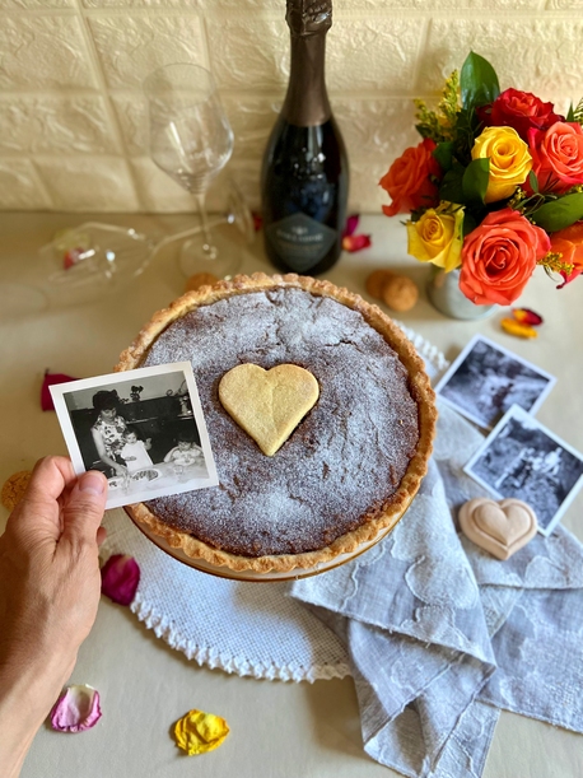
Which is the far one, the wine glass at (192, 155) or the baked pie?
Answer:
the wine glass
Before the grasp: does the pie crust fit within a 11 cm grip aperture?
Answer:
no
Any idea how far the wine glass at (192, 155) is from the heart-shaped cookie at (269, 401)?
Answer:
26.2 cm
